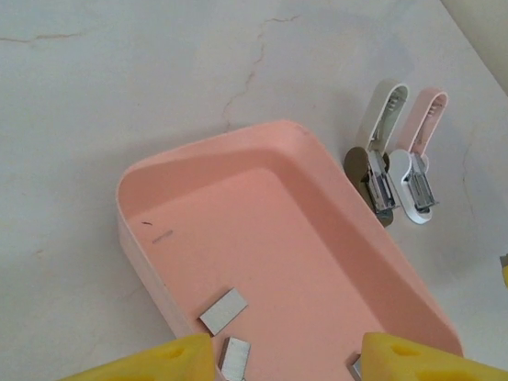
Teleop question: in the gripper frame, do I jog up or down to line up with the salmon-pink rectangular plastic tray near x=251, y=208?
Move down.
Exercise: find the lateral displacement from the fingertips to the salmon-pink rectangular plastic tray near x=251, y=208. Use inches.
0.9 inches to the left or so.
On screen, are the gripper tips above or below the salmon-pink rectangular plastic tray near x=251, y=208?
The gripper tips appear below the salmon-pink rectangular plastic tray near x=251, y=208 in the photo.
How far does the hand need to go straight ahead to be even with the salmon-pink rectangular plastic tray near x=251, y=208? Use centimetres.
Close to 14.2 centimetres.
